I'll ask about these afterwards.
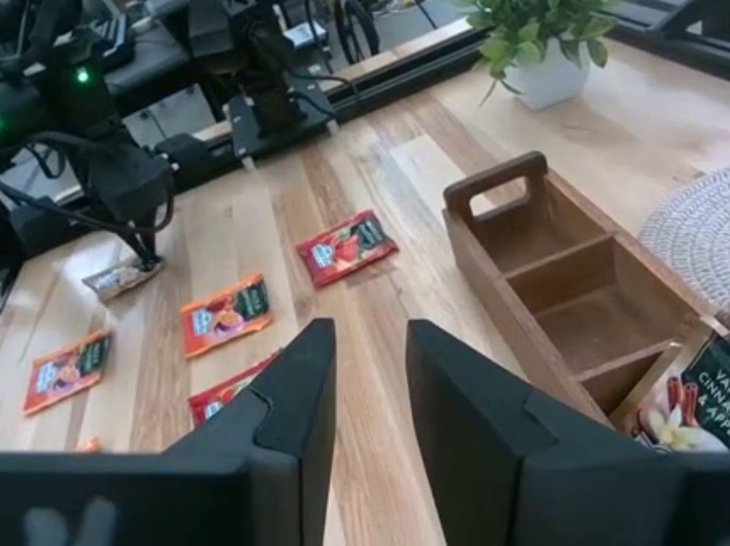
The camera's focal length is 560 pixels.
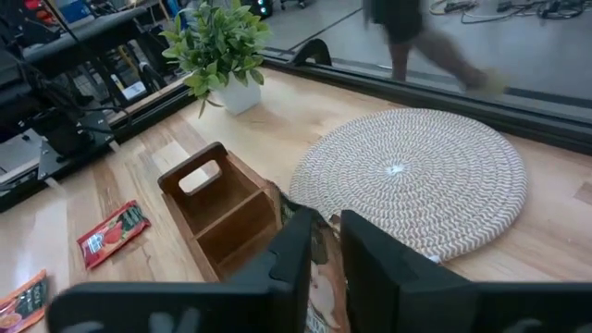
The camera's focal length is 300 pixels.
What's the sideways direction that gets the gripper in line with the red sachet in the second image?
Left
